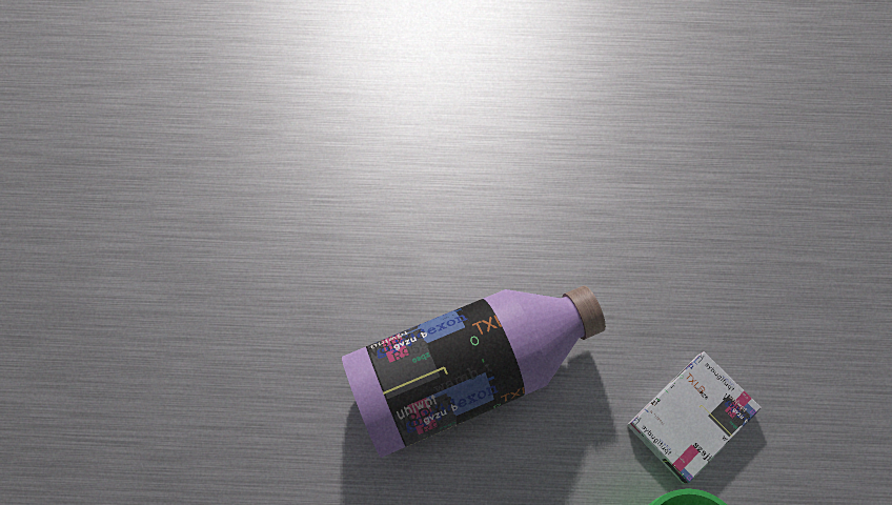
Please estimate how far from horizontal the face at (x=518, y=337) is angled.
7 degrees
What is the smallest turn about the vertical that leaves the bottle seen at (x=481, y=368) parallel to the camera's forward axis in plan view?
68 degrees
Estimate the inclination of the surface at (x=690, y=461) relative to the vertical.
90 degrees
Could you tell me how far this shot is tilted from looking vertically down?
20 degrees
